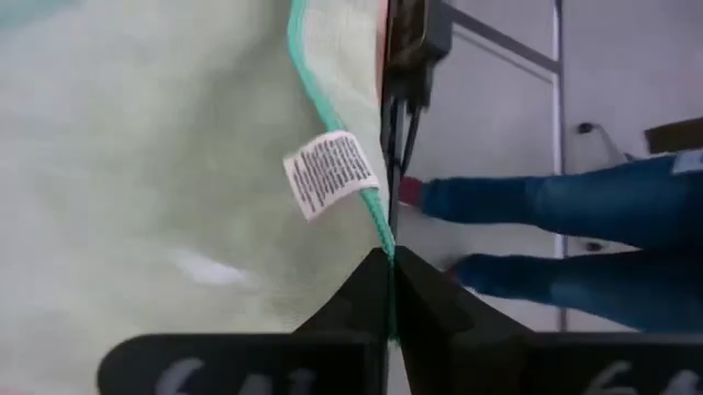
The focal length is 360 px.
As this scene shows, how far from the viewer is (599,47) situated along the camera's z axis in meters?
2.052

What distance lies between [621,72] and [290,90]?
2641 millimetres

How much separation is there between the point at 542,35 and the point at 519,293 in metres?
1.444

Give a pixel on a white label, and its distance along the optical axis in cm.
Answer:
[330, 172], 11.0 cm

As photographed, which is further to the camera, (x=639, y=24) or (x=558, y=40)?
(x=639, y=24)

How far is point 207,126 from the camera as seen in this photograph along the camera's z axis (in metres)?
0.211

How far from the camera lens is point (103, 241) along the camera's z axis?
0.185 metres

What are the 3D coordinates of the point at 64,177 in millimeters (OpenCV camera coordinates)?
(-149, -12, 180)

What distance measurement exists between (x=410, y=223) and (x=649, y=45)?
236.6cm

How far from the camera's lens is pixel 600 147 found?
6.325 feet

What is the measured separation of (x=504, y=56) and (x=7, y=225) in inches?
72.32

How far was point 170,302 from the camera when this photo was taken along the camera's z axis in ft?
0.627

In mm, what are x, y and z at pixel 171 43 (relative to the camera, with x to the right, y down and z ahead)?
(-108, -94, 209)

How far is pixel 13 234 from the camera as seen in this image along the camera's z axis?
16.5 cm

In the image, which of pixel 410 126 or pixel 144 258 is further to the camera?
pixel 410 126

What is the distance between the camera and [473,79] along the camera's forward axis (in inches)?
59.80

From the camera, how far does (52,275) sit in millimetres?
170

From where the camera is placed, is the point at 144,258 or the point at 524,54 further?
the point at 524,54
